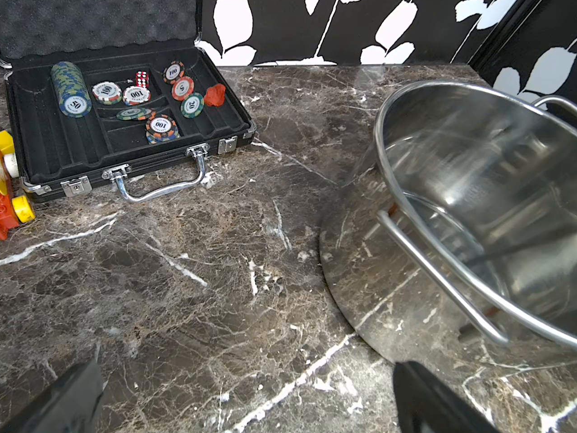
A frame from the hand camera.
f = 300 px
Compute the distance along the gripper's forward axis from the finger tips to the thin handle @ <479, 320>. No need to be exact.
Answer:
8 cm
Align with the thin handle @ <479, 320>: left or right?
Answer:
right
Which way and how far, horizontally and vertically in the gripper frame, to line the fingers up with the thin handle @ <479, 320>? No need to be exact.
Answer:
15 cm right; 6 cm down
